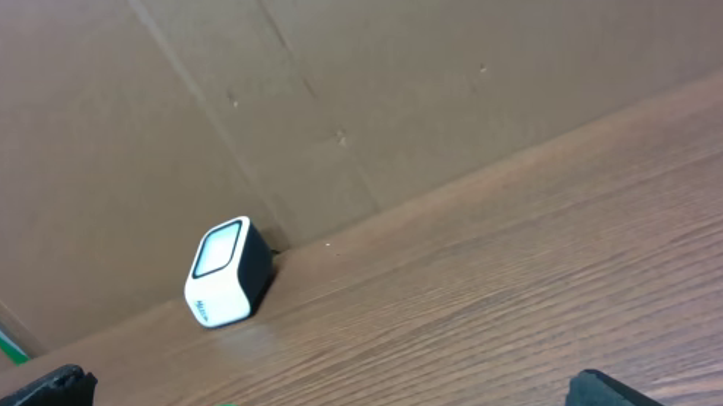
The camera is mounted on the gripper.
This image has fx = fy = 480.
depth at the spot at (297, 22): 563mm.
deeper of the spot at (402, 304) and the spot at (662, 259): The spot at (402, 304).
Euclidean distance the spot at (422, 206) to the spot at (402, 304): 189mm.
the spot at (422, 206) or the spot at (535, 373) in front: The spot at (535, 373).
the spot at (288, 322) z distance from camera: 527mm.
